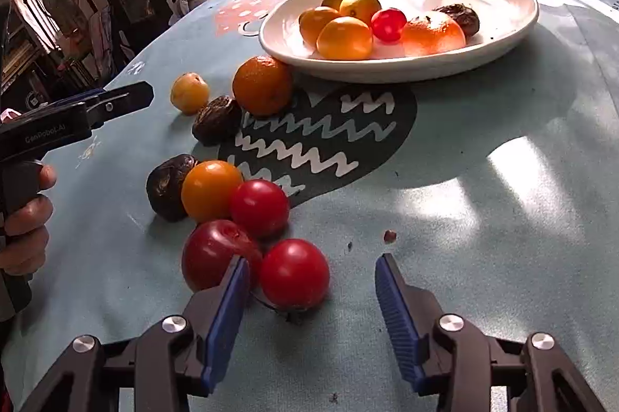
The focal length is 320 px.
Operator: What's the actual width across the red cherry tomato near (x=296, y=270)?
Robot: 2.9 centimetres.
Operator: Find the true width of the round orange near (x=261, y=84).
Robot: 4.6 centimetres.
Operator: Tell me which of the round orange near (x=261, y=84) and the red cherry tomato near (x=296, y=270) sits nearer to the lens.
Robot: The red cherry tomato.
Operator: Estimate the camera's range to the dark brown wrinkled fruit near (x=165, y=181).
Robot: 19.5 centimetres.
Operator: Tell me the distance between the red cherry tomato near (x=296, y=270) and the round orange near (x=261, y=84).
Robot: 14.4 centimetres.
